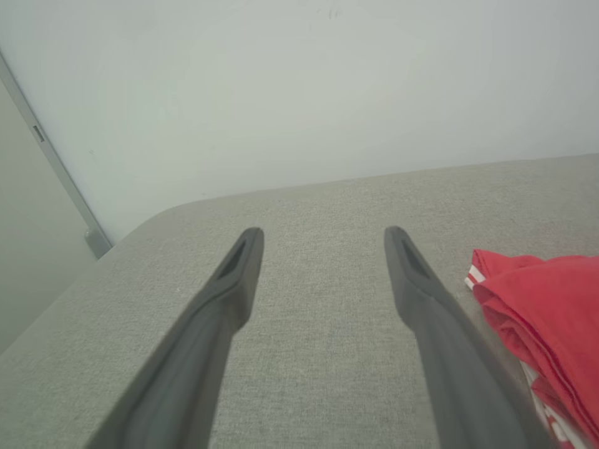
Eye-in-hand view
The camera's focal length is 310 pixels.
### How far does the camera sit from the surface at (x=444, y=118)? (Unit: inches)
23.2 in

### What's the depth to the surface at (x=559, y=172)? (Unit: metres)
0.355 m

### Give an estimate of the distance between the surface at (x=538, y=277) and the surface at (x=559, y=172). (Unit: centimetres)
26.6 cm

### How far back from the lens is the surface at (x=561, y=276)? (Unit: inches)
7.2 in

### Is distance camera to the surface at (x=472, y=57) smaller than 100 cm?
yes

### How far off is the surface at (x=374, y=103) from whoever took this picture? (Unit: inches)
23.6 in

